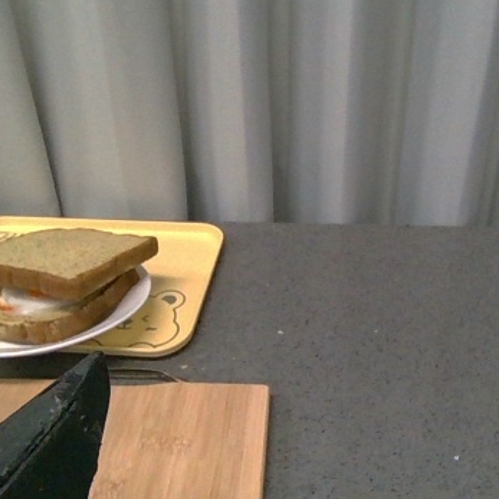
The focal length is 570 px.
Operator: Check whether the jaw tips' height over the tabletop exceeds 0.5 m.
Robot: nope
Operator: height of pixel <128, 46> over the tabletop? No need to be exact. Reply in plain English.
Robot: Its height is 0.22 m.
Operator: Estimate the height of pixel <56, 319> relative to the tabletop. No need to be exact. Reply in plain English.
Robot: It's 0.06 m up.
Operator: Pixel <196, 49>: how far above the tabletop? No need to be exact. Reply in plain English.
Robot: It's 0.21 m up.
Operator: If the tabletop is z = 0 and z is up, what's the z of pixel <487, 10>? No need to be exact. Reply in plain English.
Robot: Its height is 0.26 m.
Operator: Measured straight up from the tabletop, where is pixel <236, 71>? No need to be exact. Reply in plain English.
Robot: It's 0.19 m up.
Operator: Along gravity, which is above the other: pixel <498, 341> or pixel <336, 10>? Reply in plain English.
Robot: Pixel <336, 10> is higher.
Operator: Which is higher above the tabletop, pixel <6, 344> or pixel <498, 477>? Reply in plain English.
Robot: It's pixel <6, 344>.
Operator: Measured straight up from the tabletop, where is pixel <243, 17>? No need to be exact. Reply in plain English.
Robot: It's 0.25 m up.
